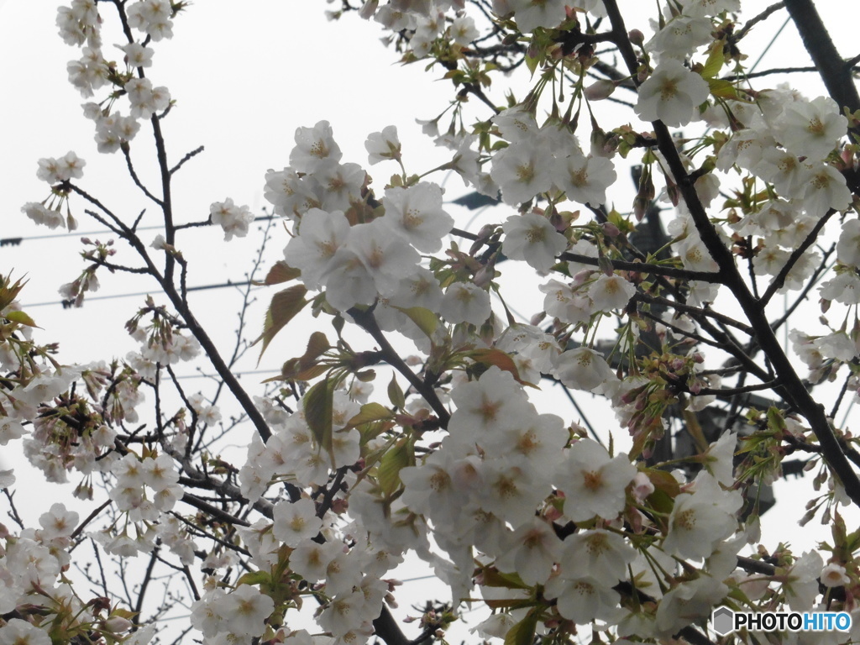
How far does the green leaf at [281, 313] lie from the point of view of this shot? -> Depth: 52.5cm.
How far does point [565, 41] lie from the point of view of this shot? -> Depth: 61.7cm.
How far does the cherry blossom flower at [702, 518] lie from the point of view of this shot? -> Depth: 48.9cm.
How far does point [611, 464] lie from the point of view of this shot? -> Depth: 47.7cm.
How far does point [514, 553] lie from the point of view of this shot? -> Depth: 49.3cm.
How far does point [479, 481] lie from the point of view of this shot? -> Depth: 48.1cm.
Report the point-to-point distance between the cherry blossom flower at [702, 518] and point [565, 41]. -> My estimate is 30.9cm.
